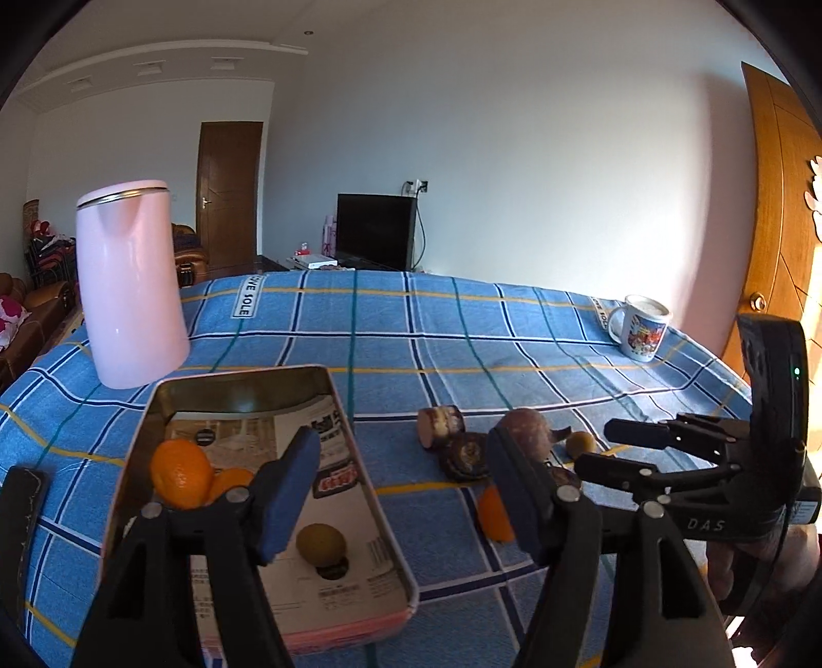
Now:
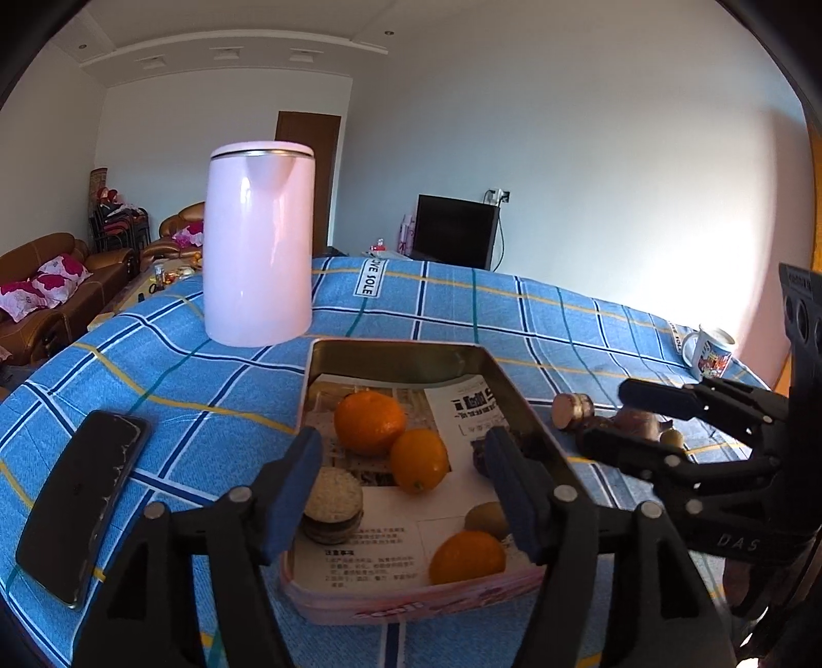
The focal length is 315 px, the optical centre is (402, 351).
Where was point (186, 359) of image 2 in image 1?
[79, 408]
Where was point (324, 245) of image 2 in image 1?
[254, 254]
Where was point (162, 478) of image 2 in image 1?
[57, 523]
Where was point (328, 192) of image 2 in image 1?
[254, 200]
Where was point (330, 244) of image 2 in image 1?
[260, 253]
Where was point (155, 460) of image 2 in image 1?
[52, 508]
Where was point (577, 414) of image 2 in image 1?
[440, 432]
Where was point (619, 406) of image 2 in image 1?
[514, 408]
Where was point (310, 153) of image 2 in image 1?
[165, 186]
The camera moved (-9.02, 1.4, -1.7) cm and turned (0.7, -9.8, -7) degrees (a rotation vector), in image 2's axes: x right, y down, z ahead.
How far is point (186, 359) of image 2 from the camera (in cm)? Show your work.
Match in image 1: (79, 408)
Lens distortion: too large to triangulate
Depth ~ 26.6 cm
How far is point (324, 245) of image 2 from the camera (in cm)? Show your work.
Match in image 1: (254, 254)
Lens distortion: too large to triangulate
Depth ~ 433.0 cm
